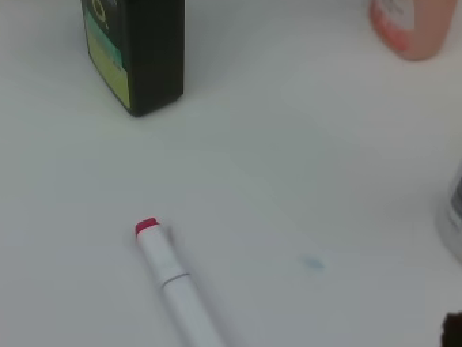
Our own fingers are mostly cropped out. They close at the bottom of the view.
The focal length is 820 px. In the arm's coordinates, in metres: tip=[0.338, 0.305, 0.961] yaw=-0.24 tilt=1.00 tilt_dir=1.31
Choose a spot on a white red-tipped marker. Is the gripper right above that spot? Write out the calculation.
White red-tipped marker: at (204, 343)
Where the gripper would land: below the image
Gap right in the image ≈ 0.033 m
Gap up in the image ≈ 0.099 m
Image right, in the arm's axes = (cos(yaw), sin(yaw)) = (cos(-0.24), sin(-0.24)) = (0.971, -0.238)
Image up, in the arm's axes = (-sin(yaw), cos(yaw)) = (0.238, 0.971)
Move = gap right · image right + gap up · image up = 0.033 · (0.971, -0.238) + 0.099 · (0.238, 0.971) = (0.056, 0.088) m
Target = tip + move = (0.338, 0.305) + (0.056, 0.088) = (0.394, 0.393) m
Distance to move = √(0.056² + 0.088²) = 0.104 m
Lined up (within 0.02 m)? 0.104 ≥ 0.02, so no
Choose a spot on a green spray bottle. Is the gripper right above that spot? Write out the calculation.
Green spray bottle: at (132, 30)
Where the gripper would land: below the image
Gap right in the image ≈ -0.005 m
Gap up in the image ≈ 0.235 m
Image right, in the arm's axes = (cos(yaw), sin(yaw)) = (cos(-0.24), sin(-0.24)) = (0.971, -0.238)
Image up, in the arm's axes = (-sin(yaw), cos(yaw)) = (0.238, 0.971)
Move = gap right · image right + gap up · image up = -0.005 · (0.971, -0.238) + 0.235 · (0.238, 0.971) = (0.051, 0.229) m
Target = tip + move = (0.338, 0.305) + (0.051, 0.229) = (0.389, 0.534) m
Distance to move = √(0.051² + 0.229²) = 0.235 m
Lined up (within 0.02 m)? 0.235 ≥ 0.02, so no
